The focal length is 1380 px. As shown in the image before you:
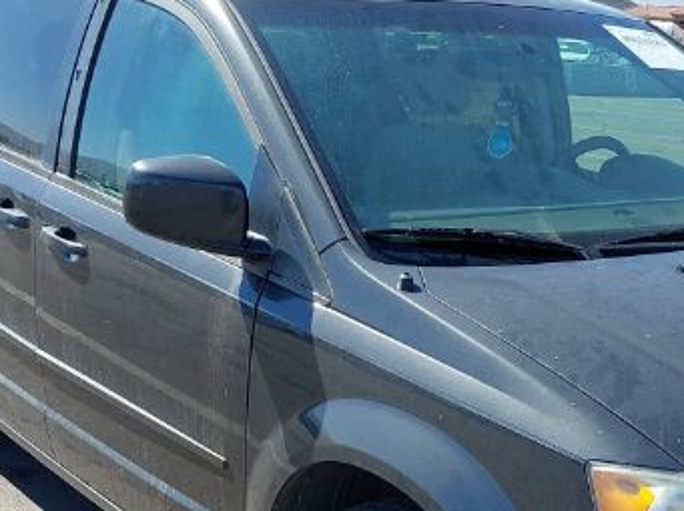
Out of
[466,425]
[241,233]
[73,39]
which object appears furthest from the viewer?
[73,39]

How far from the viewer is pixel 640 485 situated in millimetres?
2438

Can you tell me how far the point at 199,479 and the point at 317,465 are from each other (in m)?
0.56

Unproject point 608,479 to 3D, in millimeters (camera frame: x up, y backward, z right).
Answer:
(-407, -2457, 484)

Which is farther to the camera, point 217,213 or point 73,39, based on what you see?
point 73,39

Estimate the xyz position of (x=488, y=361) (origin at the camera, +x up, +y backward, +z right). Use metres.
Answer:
(-0.21, -2.72, 0.29)

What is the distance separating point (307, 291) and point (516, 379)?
658 mm

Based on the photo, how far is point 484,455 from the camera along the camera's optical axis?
2.65 metres

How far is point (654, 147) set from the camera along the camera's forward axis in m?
3.97

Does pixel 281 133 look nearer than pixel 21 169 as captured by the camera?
Yes

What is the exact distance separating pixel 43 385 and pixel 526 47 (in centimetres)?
178

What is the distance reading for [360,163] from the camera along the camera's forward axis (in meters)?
3.35

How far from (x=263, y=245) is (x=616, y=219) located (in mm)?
916

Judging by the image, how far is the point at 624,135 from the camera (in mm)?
3963

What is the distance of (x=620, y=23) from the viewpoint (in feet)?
14.6

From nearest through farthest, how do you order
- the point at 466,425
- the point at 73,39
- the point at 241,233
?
the point at 466,425, the point at 241,233, the point at 73,39

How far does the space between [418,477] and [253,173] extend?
0.98 meters

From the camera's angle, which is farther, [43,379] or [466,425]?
[43,379]

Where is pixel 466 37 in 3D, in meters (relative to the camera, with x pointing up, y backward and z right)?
(0.61, -3.92, 0.35)

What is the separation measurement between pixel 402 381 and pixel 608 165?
124cm

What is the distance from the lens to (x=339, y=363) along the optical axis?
3004 mm

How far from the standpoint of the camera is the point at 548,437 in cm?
255

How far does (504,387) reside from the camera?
8.74 ft
